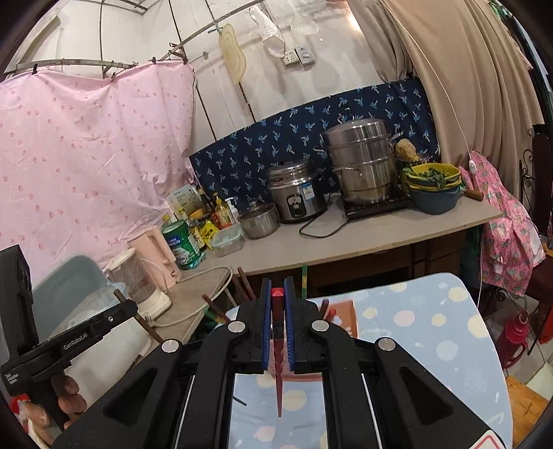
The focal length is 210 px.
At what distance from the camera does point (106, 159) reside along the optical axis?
659 millimetres

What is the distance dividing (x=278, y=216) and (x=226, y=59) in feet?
3.02

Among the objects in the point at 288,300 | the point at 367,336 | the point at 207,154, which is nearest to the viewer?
the point at 288,300

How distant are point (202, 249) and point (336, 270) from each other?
2.232 feet

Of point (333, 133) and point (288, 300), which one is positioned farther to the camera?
point (333, 133)

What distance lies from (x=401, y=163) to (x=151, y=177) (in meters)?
1.22

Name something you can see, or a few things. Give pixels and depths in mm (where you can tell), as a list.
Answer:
- spotted blue cloth [449, 332]: 287 mm
- red chopstick [278, 373]

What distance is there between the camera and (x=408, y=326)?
0.36 meters

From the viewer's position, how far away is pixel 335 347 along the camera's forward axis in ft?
0.21

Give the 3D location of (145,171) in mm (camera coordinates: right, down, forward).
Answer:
(-683, -315, 917)

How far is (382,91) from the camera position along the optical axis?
2.768 ft

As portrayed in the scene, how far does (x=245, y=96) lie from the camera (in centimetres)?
109.8

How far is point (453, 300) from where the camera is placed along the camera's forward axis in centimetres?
34.5

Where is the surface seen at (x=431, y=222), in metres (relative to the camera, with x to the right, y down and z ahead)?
(0.531, -0.034, 0.602)

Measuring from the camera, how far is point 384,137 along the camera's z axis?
2.189 feet

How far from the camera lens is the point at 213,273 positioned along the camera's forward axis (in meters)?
0.76

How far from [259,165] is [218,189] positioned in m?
0.33

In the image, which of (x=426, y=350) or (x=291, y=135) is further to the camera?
(x=291, y=135)
